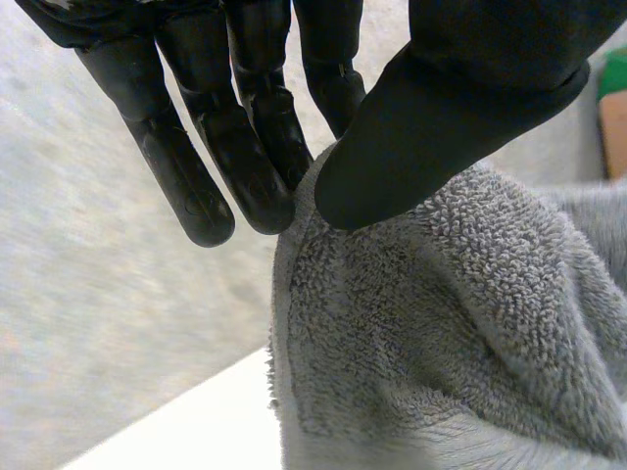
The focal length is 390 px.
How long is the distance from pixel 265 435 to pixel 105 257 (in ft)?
1.073

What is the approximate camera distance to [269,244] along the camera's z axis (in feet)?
2.164

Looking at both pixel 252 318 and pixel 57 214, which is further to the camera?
pixel 252 318

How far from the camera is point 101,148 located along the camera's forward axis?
532 millimetres

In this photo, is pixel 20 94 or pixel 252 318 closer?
pixel 20 94

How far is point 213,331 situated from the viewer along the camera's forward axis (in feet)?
2.033

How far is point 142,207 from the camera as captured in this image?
0.561 m

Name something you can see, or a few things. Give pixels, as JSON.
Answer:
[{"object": "towel", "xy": [411, 313]}]

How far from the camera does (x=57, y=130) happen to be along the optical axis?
1.660ft

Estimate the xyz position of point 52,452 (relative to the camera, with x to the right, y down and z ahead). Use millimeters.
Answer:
(-357, 293, 519)

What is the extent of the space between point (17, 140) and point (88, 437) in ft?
1.361

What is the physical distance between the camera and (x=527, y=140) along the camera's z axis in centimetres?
99.2

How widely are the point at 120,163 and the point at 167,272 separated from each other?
0.172 m

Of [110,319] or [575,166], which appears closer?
[110,319]

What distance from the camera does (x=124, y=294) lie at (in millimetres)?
554

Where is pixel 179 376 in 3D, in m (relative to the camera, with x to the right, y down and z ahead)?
(-0.210, 0.216, 0.597)

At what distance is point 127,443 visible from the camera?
21.09 inches

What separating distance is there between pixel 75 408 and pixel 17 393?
74mm
